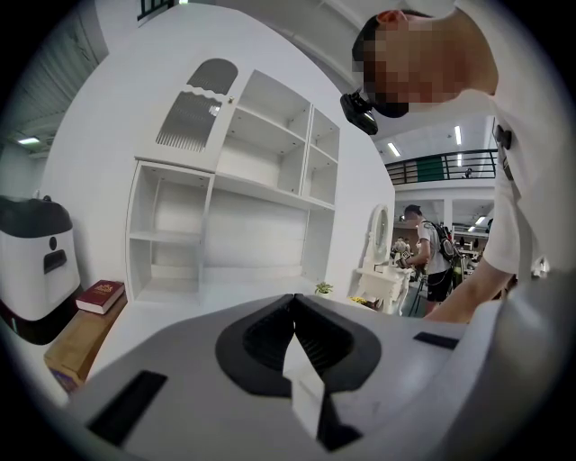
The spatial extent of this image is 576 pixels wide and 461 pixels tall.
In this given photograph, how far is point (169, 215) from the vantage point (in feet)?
1.82

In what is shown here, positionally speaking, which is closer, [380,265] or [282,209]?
[282,209]

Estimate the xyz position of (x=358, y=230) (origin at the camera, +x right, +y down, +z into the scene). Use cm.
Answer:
(74.7, 1.4, 140.6)

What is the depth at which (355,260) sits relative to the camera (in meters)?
1.44

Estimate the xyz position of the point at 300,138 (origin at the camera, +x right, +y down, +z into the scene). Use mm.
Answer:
(49, -478, 636)

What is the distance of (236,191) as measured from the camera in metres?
0.67

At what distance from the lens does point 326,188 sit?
2.924 feet

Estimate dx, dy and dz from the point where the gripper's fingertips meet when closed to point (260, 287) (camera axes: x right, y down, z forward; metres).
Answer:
(-0.176, 0.273, 0.596)

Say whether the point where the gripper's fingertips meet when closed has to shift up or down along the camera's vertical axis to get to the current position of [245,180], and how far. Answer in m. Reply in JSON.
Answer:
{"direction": "up", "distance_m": 0.244}

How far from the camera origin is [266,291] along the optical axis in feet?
2.21

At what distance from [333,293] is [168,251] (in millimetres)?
929

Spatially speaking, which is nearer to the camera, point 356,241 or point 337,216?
point 337,216

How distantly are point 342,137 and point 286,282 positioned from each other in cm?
144.2

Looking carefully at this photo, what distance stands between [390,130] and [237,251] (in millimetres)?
5743

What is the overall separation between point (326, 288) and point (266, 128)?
85.9cm

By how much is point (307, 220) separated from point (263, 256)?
1.414 feet

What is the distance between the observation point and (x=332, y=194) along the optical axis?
2.766ft

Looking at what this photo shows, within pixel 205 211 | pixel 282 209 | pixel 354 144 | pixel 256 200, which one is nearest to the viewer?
pixel 205 211

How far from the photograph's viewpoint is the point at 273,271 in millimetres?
872

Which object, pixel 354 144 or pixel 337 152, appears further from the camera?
pixel 354 144

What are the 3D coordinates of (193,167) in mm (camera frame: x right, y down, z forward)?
(-331, -209, 383)

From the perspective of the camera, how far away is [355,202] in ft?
4.40

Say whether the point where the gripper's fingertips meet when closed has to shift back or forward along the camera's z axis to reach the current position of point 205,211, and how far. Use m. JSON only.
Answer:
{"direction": "forward", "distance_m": 0.315}

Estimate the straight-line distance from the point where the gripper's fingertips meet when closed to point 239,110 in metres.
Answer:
0.70

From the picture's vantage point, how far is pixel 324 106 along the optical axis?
1036 millimetres

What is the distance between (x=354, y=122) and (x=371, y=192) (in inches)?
61.72

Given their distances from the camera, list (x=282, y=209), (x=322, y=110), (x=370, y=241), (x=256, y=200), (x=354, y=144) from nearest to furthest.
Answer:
(x=256, y=200) < (x=282, y=209) < (x=322, y=110) < (x=354, y=144) < (x=370, y=241)
